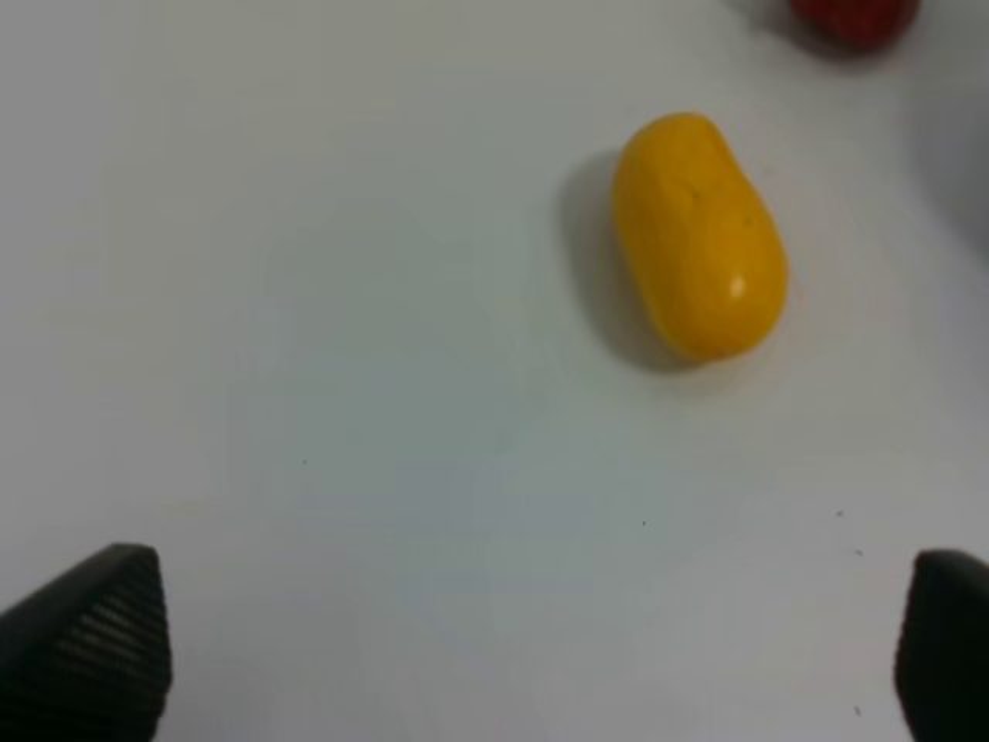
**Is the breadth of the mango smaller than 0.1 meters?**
yes

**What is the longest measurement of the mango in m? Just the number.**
0.102

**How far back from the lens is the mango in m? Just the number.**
0.359

